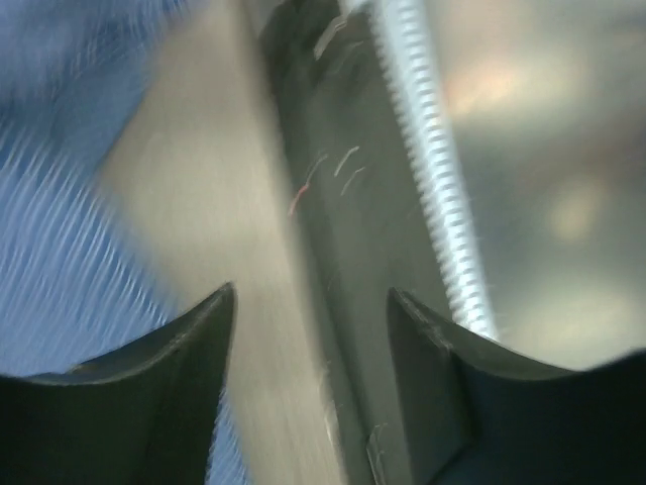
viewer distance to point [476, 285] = 34.7 centimeters
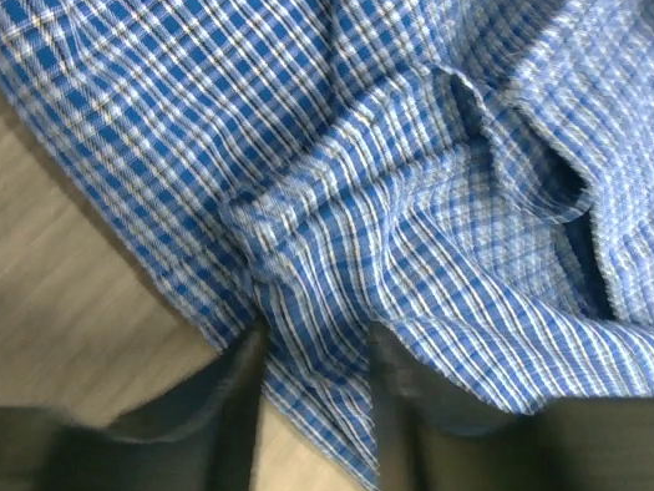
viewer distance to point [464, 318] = 14.5 centimeters
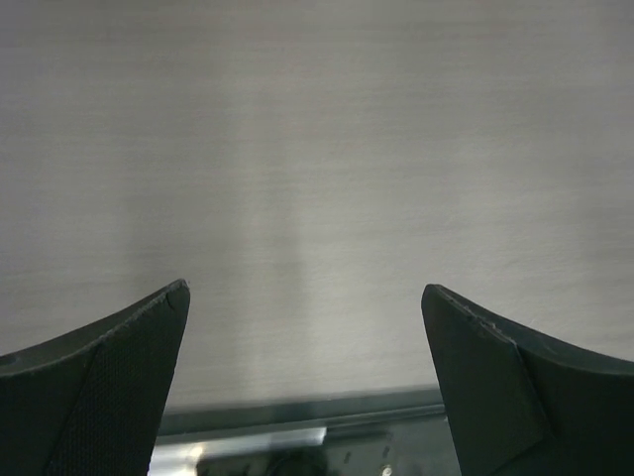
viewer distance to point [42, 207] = 38.0 centimeters
